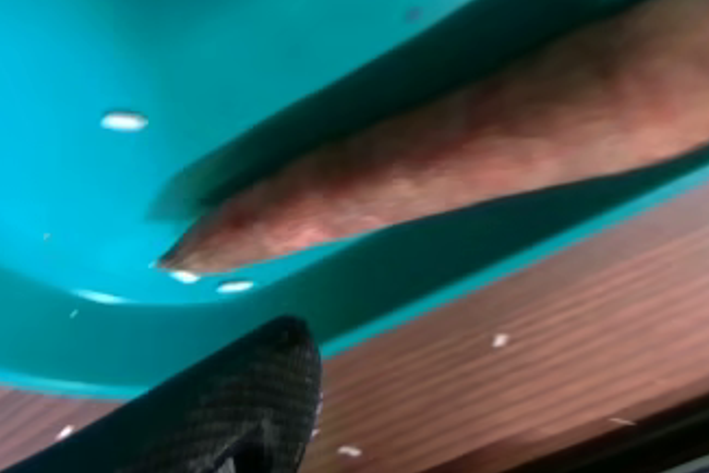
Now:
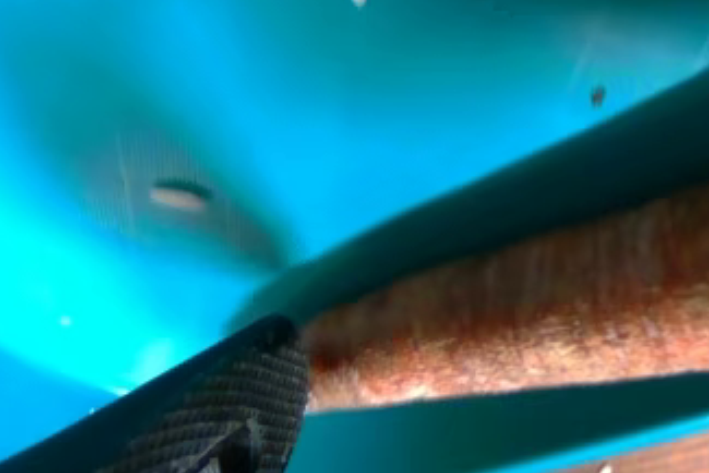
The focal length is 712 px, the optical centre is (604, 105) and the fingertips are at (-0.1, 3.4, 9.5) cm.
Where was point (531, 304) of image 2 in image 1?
[382, 156]
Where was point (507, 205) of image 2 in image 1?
[365, 100]
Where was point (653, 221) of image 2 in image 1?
[460, 96]
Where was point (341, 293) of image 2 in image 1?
[244, 171]
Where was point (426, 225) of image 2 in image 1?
[306, 119]
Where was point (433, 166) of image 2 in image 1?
[295, 70]
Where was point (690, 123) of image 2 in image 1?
[483, 29]
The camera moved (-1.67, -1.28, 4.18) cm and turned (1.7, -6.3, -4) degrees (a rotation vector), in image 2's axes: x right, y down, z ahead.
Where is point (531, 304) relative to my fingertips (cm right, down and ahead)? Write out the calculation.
Same point in image 1: (382, 156)
Lens distortion: small
Corrected for the turn = (382, 156) rotated by (-1.7, 6.3, 4) degrees = (461, 163)
Shift in y = 163 - 304 = -141 px
Pixels from centre = 163 - 105 = 58 px
Depth = (focal length × move down - pixels from centre × move ahead) / shift = (712 × (-1.28) - 58 × 4.18) / (-141) = (-911.36 - 242.44) / (-141) = -1153.8 / (-141) = 8.2 cm
Right of the camera = (x - centre x) × depth / focal length = (531 - 604) × 8.2 / 712 = -0.8 cm
Down from the camera = (y - centre y) × depth / focal length = (304 - 105) × 8.2 / 712 = 2.3 cm
From the fingertips = (right, down, depth) - fingertips = (-0.8, 2.3, 8.2) - (-0.1, 3.4, 9.5) = (-0.7, -1.1, -1.3) cm
Between the fingers? maybe
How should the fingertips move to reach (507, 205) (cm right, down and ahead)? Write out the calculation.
Same point in image 1: (365, 100)
Lens distortion: small
Corrected for the turn = (365, 100) rotated by (-1.7, 6.3, 4) degrees = (449, 107)
Shift in y = 107 - 205 = -98 px
Pixels from centre = 107 - 105 = 2 px
Depth = (focal length × move down - pixels from centre × move ahead) / shift = (712 × (-1.28) - 2 × 4.18) / (-98) = (-911.36 - 8.36) / (-98) = -919.72 / (-98) = 9.4 cm
Right of the camera = (x - centre x) × depth / focal length = (507 - 604) × 9.4 / 712 = -1.3 cm
Down from the camera = (y - centre y) × depth / focal length = (205 - 105) × 9.4 / 712 = 1.3 cm
From the fingertips = (right, down, depth) - fingertips = (-1.3, 1.3, 9.4) - (-0.1, 3.4, 9.5) = (-1.2, -2.1, -0.1) cm
Between the fingers? no
